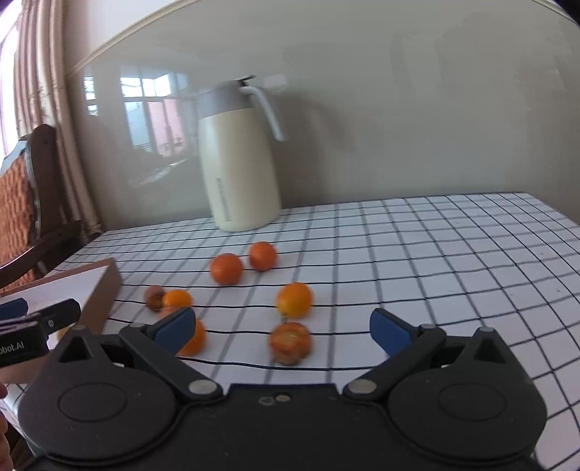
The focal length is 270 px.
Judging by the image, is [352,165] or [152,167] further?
[152,167]

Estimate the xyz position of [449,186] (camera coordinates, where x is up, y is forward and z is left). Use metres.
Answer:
(0.130, 0.500, -0.359)

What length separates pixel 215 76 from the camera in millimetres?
494

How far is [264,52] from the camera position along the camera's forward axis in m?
0.46

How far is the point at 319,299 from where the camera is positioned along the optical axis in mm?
276

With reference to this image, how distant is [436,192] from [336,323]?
17.12 inches

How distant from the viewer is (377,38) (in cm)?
39.9

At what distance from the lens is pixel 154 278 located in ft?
1.24

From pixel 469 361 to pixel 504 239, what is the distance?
355 millimetres

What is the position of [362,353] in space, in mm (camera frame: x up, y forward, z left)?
(-86, 199, -63)

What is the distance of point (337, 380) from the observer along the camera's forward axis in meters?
0.18

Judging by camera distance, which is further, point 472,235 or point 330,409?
point 472,235

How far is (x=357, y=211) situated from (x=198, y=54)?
0.49 m

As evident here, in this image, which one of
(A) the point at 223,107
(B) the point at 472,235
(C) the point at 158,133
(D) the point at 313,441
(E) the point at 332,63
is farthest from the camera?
(C) the point at 158,133

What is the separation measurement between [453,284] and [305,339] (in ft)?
0.57

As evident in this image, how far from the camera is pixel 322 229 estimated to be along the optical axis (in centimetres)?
43.6

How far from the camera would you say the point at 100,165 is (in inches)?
25.11
